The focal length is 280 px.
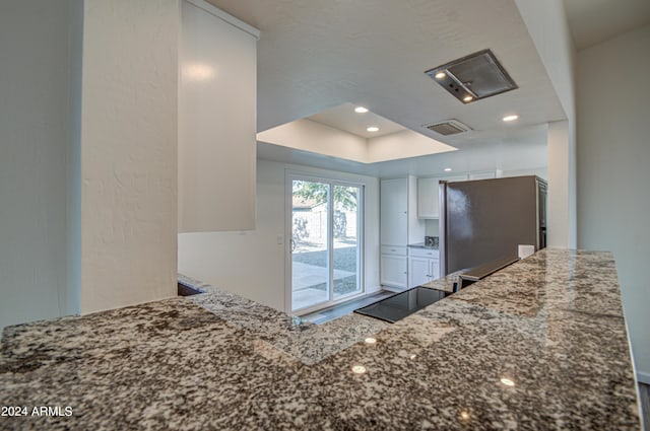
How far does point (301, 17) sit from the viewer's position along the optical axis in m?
1.02

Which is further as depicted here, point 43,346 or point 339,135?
point 339,135

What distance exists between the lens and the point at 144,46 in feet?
2.61

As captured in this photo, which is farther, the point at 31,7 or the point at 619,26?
the point at 619,26

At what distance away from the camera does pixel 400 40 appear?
3.67 ft

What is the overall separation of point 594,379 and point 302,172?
363 centimetres

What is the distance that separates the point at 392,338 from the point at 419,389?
0.53 ft

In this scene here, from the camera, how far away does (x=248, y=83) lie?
1074mm

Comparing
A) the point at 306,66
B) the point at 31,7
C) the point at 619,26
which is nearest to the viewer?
the point at 31,7

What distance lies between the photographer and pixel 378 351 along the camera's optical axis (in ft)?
1.61

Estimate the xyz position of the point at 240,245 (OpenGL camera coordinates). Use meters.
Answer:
(-0.98, -0.35, -3.20)

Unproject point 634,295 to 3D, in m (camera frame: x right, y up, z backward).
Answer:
(2.75, -0.71, -2.46)

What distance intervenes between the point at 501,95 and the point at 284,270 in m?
2.91

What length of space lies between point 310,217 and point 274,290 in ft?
3.84

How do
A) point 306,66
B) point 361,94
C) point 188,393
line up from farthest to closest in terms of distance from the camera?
1. point 361,94
2. point 306,66
3. point 188,393

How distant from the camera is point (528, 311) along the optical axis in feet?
2.30

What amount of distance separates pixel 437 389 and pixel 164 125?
929 millimetres

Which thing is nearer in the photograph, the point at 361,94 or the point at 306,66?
the point at 306,66

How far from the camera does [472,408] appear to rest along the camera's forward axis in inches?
13.6

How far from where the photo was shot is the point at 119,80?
752 millimetres

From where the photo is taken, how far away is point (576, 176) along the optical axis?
2623 millimetres

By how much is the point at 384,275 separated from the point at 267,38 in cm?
456

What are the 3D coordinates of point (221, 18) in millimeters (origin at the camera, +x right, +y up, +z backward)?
(-374, 715, -1005)
